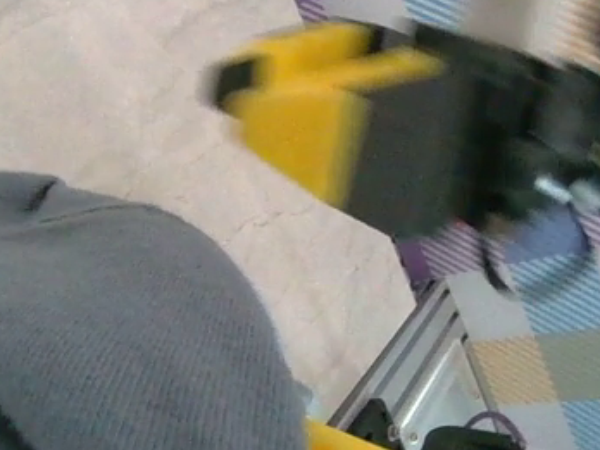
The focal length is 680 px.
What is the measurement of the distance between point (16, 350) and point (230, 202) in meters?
0.465

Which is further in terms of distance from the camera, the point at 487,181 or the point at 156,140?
the point at 156,140

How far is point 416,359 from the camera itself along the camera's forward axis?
709mm

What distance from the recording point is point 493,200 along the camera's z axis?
0.228m

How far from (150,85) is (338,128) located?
0.323m

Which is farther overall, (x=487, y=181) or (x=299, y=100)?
(x=487, y=181)

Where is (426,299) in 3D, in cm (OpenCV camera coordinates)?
(13.8, 8.1, 76.3)

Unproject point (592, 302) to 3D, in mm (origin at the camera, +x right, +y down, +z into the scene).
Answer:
(302, 79, 729)

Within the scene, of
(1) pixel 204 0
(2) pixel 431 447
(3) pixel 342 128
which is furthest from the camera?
(1) pixel 204 0

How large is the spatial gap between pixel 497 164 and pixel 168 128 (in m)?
0.321

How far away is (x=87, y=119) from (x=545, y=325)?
0.552 meters

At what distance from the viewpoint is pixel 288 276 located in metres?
0.571

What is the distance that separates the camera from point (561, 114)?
8.43 inches

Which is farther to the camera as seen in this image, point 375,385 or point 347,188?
point 375,385

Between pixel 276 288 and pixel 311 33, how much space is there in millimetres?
325

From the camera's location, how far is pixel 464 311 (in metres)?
0.805

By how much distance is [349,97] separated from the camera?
19.3 cm

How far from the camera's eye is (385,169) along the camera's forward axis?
0.672 feet

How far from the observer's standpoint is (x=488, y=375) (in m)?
0.825

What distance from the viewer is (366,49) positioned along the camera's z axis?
0.837 feet

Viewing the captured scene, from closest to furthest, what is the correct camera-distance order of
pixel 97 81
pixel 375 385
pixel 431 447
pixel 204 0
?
pixel 97 81 < pixel 431 447 < pixel 204 0 < pixel 375 385

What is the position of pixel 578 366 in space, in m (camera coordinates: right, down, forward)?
(0.301, 0.153, 0.766)

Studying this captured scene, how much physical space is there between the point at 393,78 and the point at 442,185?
39 mm
